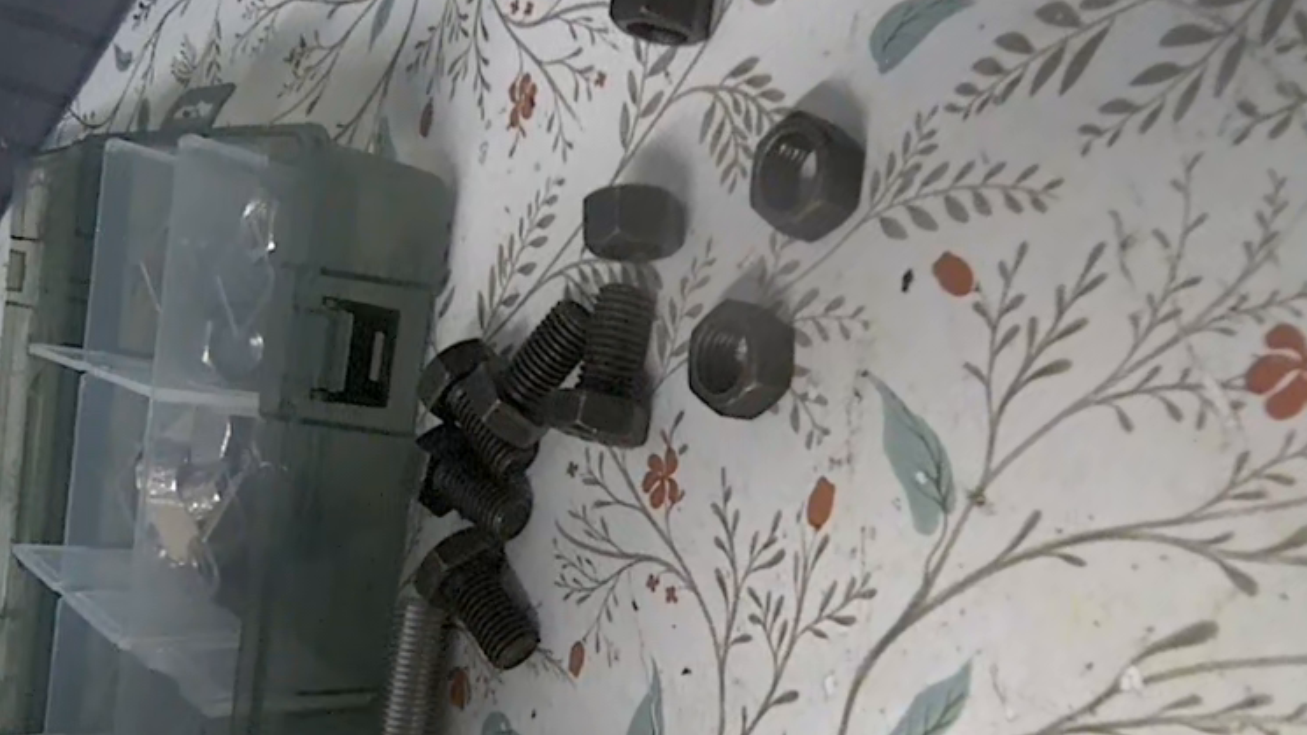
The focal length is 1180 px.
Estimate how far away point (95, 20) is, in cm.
61.2
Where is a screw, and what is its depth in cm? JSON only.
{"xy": [457, 388], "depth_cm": 31.1}
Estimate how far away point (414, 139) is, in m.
0.362
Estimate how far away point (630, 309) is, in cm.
27.4
